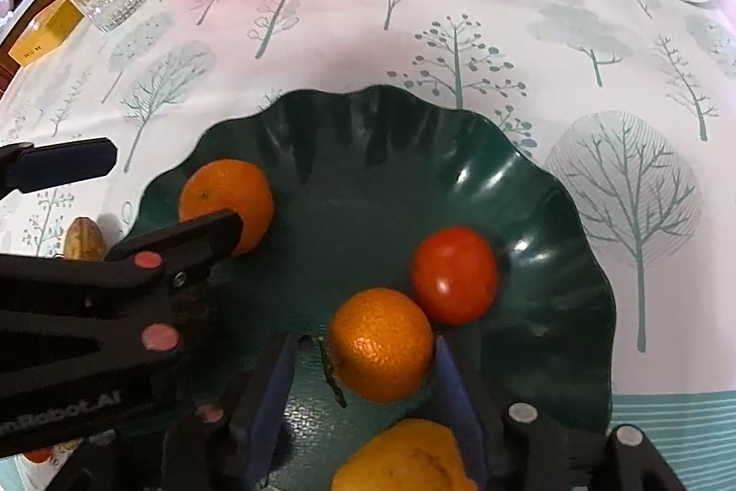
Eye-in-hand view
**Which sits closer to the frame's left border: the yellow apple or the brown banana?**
the brown banana

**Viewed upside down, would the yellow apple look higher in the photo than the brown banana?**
yes

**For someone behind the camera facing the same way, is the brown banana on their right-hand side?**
no

